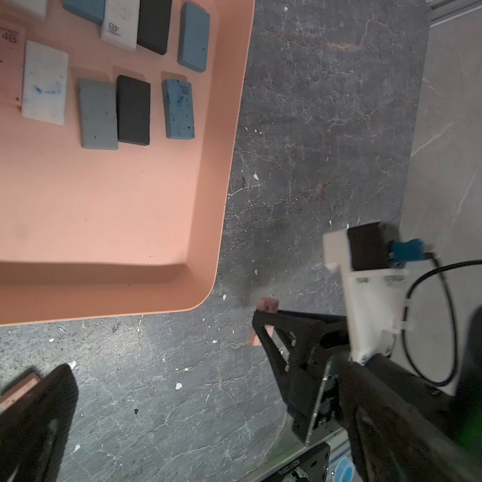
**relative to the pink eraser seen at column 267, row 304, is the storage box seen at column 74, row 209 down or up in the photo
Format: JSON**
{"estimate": "up"}

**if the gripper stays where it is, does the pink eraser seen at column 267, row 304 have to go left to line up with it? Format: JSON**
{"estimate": true}

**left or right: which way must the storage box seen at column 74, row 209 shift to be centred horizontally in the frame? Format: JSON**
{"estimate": "right"}

